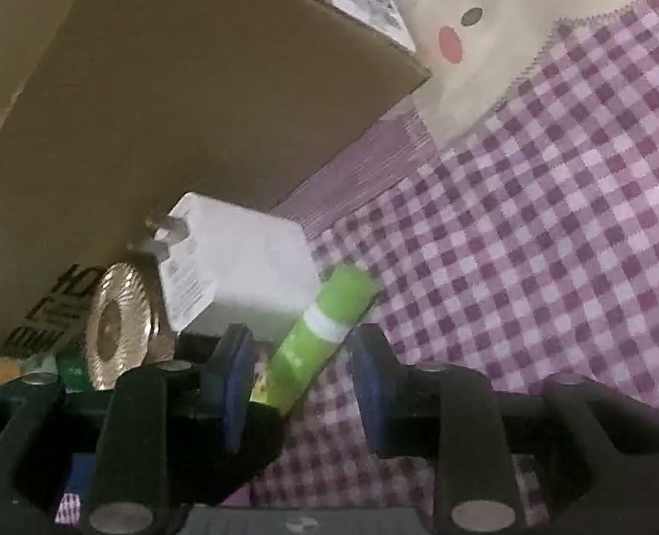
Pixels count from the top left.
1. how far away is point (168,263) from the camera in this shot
around 7.6 in
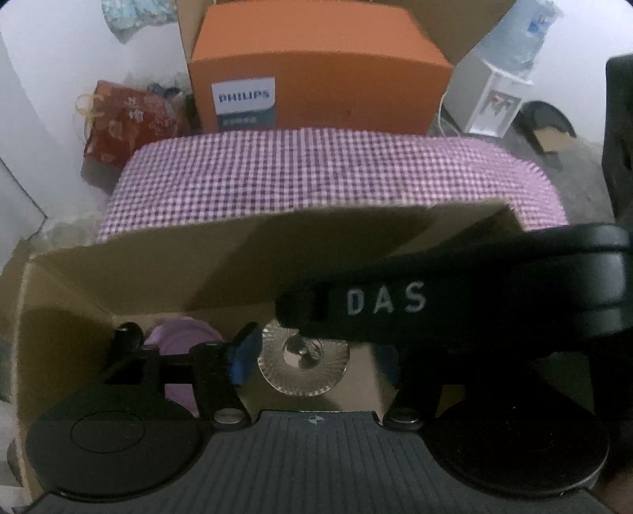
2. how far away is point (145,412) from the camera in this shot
around 2.2 in
